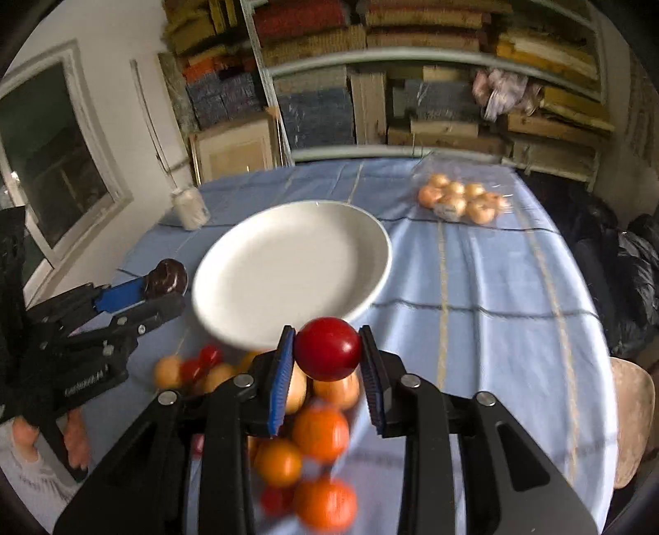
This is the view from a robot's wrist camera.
What's the distance to pixel (502, 336) from the camera position? -> 21cm
From where this photo was taken, how far away is pixel (293, 467)? -> 15cm
Going by depth from the camera, is pixel (396, 91) the nearer one relative to pixel (375, 336)? -> nope
Give an estimate of the distance between pixel (293, 467) and pixel (210, 169). -> 161cm
Looking at this photo, what's the depth of pixel (210, 169)? -> 138cm
distance from camera to pixel (318, 130)? -> 122cm
